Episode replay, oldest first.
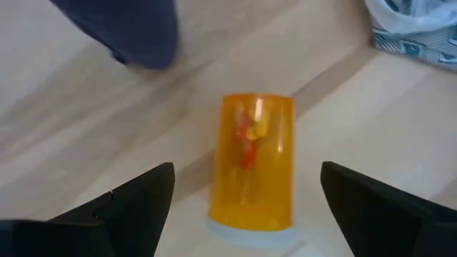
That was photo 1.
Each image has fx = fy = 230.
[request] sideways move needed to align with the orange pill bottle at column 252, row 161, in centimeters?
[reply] Right 0.2cm
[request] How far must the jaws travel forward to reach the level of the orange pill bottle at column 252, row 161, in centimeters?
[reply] 1.8cm
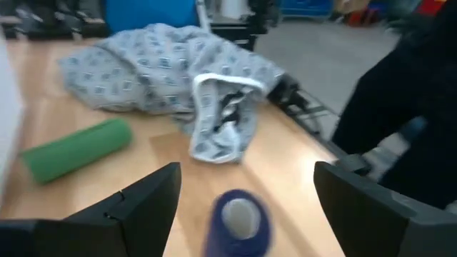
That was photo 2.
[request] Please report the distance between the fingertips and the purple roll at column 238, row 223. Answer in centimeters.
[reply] 3.2cm
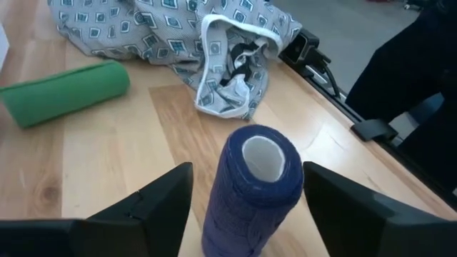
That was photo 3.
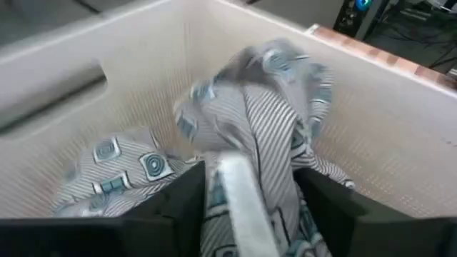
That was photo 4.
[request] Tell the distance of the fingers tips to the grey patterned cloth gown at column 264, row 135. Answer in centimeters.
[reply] 2.1cm
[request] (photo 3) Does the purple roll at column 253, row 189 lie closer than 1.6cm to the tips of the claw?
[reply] Nope
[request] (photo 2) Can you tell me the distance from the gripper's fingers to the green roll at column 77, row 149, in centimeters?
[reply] 22.3cm
